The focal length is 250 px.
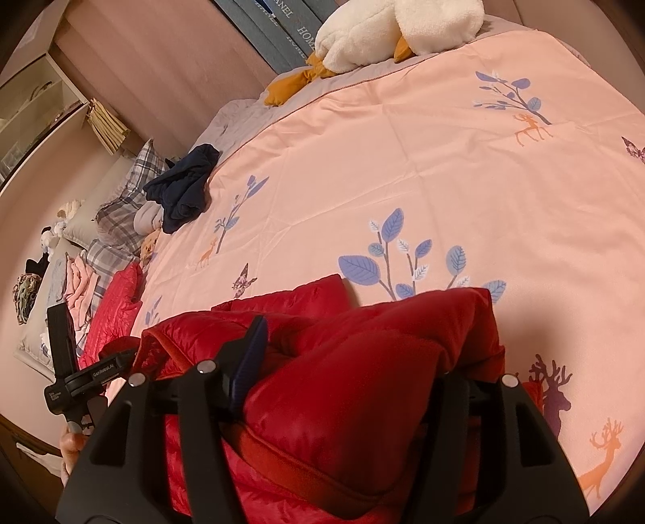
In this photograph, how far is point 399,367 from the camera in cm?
7.4

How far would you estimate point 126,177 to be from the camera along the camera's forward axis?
0.999 metres

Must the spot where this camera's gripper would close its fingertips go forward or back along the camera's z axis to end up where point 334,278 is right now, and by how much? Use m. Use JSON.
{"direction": "forward", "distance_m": 0.105}

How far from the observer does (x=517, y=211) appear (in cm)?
17.4

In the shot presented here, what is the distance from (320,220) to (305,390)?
10.88 inches

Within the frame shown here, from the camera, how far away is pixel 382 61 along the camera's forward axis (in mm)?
476

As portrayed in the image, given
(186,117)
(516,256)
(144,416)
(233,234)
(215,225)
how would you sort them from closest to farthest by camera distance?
1. (144,416)
2. (516,256)
3. (233,234)
4. (215,225)
5. (186,117)

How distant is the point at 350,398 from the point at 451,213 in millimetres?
212

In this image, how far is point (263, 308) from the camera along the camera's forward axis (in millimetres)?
267

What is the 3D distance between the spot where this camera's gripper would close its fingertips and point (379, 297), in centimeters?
10.3

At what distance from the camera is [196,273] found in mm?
476

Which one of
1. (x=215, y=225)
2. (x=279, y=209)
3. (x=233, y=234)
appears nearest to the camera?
(x=279, y=209)

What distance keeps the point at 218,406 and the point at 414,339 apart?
0.074 meters

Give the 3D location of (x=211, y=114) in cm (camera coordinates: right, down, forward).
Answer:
(-65.8, -84.2, 118.3)

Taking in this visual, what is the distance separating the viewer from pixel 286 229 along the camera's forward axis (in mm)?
369

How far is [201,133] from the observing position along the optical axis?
1270 millimetres

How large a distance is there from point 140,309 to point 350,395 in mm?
791

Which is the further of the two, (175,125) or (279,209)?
(175,125)

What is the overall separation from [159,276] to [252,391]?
728 millimetres

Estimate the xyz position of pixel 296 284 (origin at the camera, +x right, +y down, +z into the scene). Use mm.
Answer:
(-32, 32, 291)

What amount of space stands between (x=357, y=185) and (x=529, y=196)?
22.1cm

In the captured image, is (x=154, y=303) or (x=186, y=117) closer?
(x=154, y=303)

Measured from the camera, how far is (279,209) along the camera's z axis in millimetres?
412

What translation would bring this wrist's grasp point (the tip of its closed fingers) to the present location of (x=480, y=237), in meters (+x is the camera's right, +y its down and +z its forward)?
(0.138, -0.054, 0.060)

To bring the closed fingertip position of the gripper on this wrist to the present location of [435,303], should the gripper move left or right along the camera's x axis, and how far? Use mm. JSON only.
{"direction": "right", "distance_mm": 49}

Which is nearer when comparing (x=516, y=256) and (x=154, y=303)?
(x=516, y=256)

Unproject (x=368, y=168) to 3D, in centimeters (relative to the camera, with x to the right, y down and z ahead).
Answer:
(6.4, -12.6, 33.7)
